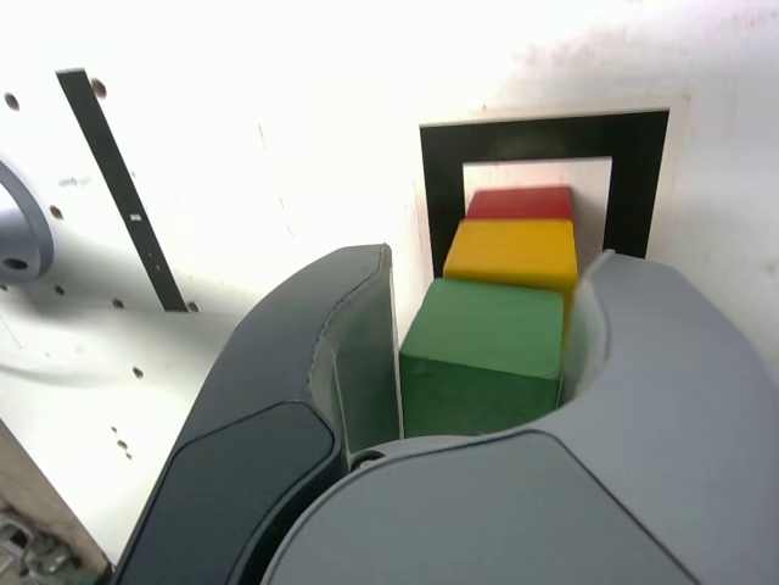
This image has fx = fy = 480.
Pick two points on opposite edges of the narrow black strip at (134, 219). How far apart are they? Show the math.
Real size: about 14.7 cm
Edge pixels: (70, 71), (173, 309)
Size in the image = sqrt((173 - 70)^2 + (309 - 71)^2) = 259 px
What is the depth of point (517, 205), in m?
0.192
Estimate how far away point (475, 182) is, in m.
0.214
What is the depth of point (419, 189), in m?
0.224
